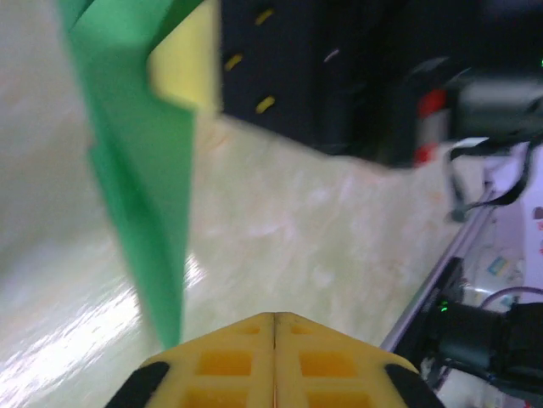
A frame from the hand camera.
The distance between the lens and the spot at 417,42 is 0.082 m.
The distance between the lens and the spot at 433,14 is 0.080 m.
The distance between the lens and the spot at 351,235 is 0.251 m.
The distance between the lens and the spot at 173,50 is 0.117 m.
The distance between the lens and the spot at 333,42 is 0.106 m.
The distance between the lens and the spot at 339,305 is 0.246 m.
